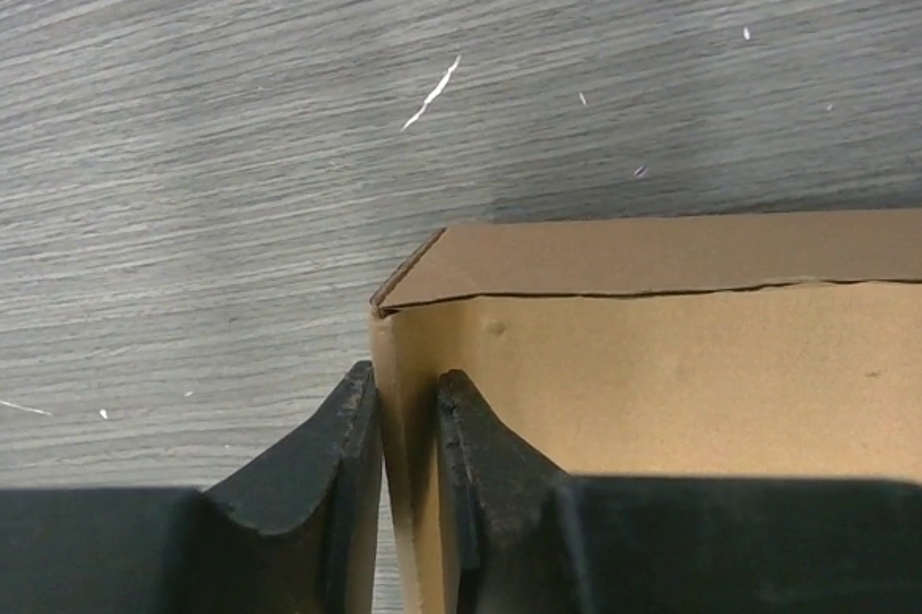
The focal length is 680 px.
At what distance from the camera does the cardboard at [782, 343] appear? -> About 173 millimeters
In image terms, is the cardboard left of the end effector? True or false? -> False
